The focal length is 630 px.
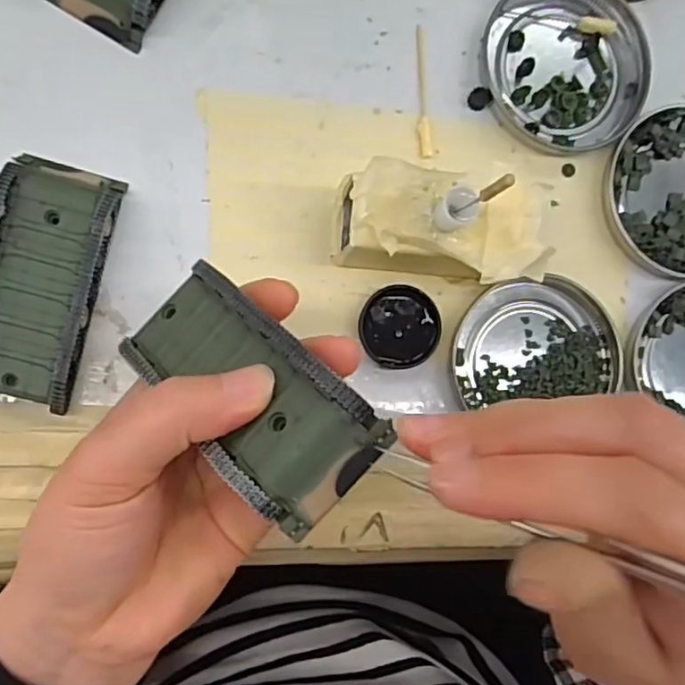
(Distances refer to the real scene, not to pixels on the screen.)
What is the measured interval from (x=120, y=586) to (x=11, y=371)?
0.355 ft

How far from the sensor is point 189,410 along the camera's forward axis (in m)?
0.174

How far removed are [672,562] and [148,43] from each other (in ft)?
0.897

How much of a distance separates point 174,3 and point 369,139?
0.101 metres

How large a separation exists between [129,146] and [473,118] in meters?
0.154

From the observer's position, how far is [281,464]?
0.570 feet

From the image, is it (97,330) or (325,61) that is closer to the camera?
(97,330)

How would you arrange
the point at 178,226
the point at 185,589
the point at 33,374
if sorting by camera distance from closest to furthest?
the point at 185,589, the point at 33,374, the point at 178,226

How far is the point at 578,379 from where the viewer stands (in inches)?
11.44

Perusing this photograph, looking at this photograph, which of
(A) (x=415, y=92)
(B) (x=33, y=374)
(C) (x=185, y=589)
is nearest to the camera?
(C) (x=185, y=589)

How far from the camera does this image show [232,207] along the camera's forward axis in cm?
27.5

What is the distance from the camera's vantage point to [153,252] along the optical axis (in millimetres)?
267

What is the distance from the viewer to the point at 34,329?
0.246m

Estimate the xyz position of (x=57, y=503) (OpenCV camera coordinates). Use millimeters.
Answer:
(-84, 48, 176)

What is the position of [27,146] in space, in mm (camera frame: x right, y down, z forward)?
(-131, -80, 266)

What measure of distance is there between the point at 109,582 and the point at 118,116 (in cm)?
19.5

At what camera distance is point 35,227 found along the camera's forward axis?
248mm

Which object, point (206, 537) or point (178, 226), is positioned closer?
point (206, 537)

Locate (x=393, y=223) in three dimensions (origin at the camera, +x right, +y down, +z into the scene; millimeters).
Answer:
(20, -46, 255)

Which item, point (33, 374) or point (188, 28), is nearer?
point (33, 374)

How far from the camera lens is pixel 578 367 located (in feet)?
0.962

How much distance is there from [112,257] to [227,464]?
0.133 m

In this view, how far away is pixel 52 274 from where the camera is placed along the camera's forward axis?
24.9 cm
